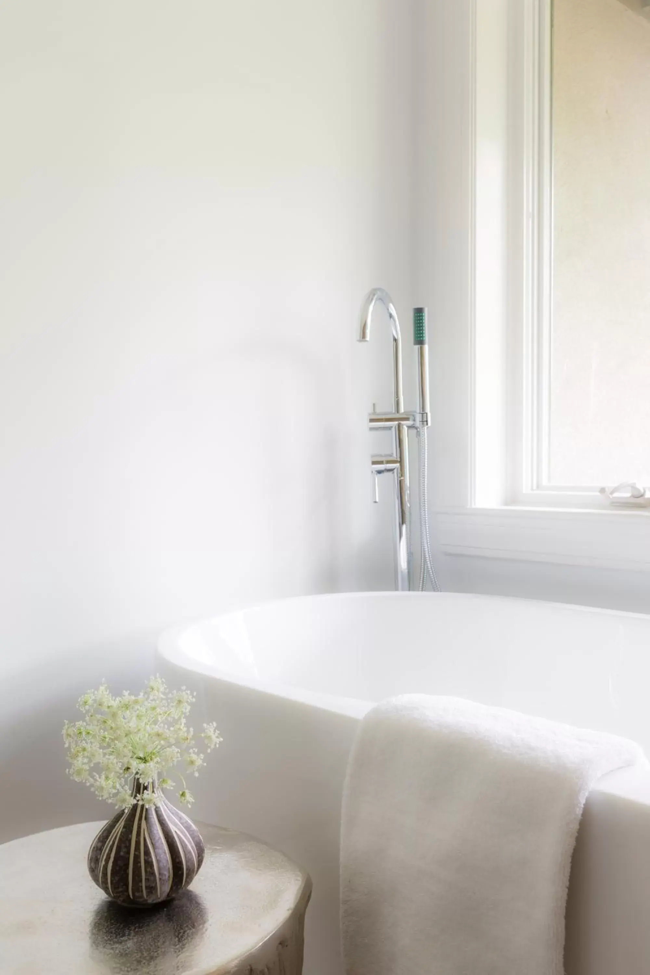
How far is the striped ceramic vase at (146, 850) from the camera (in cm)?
92.9
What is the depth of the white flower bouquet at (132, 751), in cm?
94.7
